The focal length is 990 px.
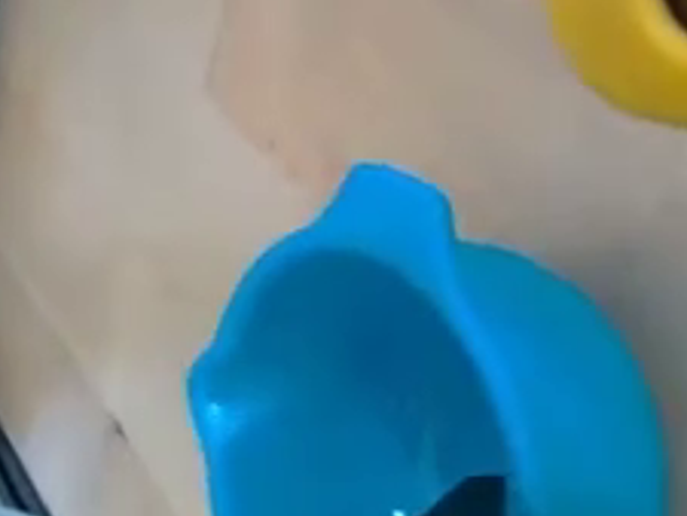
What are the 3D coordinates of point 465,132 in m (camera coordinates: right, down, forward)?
(0.019, -0.019, 0.150)

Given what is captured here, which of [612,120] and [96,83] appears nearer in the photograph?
[612,120]

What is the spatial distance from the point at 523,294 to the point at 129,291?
0.148 meters

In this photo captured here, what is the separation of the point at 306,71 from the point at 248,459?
7.2 cm

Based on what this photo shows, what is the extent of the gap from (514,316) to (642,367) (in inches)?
1.10

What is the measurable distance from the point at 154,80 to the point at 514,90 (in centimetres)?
10.8

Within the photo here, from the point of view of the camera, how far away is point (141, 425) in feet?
0.797

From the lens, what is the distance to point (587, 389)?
0.357ft

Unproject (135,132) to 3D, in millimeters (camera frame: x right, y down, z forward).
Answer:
(-44, -27, 236)

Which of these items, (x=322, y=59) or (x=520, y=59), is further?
(x=322, y=59)

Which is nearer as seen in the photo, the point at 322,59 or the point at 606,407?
the point at 606,407

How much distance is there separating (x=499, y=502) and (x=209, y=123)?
0.132 metres

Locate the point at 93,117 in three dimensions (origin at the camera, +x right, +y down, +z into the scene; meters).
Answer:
(-0.056, -0.032, 0.253)

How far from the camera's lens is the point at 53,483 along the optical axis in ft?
0.949

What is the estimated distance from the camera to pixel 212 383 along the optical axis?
0.475ft

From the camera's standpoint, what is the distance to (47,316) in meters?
0.285

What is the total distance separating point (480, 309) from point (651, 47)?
0.045 m

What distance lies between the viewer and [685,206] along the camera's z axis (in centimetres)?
11.9

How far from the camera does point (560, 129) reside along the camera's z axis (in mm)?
135

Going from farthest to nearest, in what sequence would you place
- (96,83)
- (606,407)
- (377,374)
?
(96,83) > (377,374) > (606,407)

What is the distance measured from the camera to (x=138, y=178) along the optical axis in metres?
0.236

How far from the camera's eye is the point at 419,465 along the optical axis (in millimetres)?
142

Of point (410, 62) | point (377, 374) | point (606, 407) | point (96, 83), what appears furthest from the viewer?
point (96, 83)
